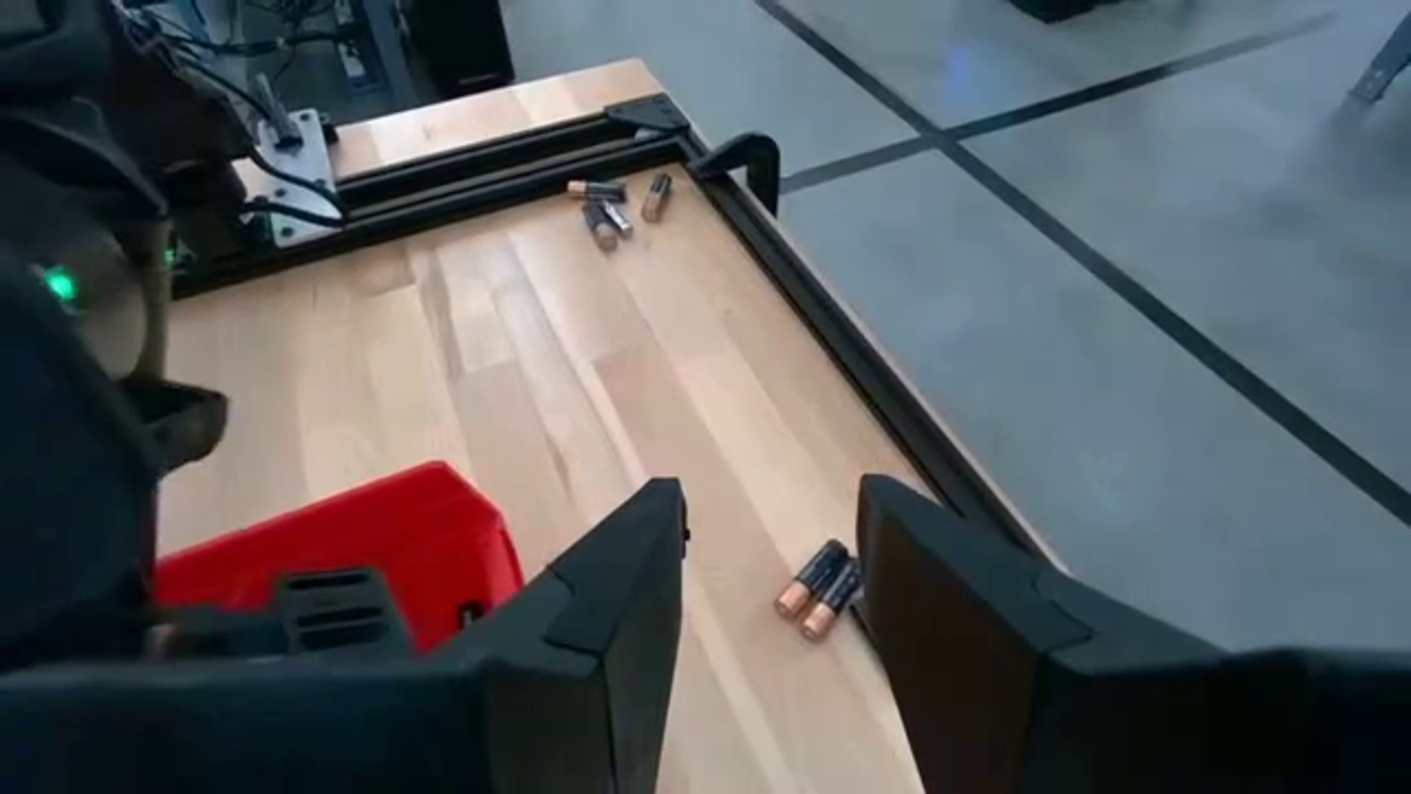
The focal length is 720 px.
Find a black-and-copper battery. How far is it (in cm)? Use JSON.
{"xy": [816, 574], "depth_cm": 37.5}
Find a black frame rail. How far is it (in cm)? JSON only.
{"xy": [444, 188], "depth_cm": 59.3}
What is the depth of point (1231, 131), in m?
2.165
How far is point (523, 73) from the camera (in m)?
2.479
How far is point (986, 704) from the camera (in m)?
0.068
